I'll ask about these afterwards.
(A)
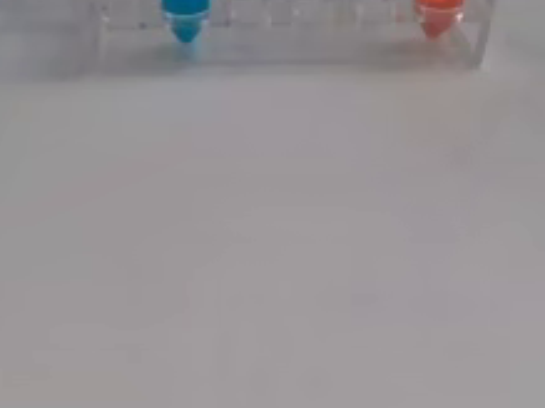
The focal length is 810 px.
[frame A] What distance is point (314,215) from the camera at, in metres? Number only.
0.371
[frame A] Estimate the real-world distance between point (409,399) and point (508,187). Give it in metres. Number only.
0.144
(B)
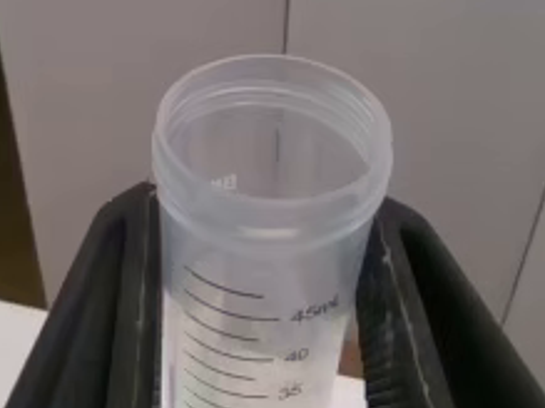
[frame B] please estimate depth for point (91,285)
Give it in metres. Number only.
0.104
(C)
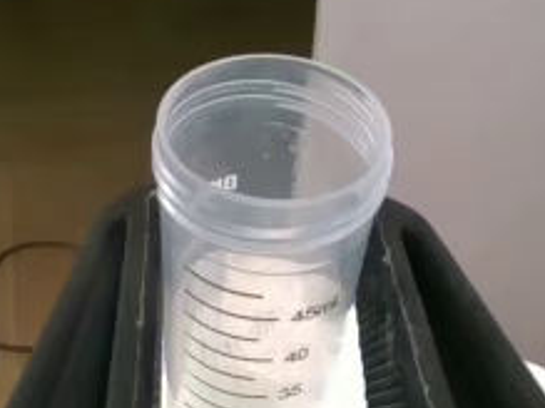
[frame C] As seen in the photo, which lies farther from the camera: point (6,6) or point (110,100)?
point (6,6)
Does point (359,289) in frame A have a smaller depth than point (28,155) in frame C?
yes
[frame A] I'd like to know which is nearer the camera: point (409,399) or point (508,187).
point (409,399)
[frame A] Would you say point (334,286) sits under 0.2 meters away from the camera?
no
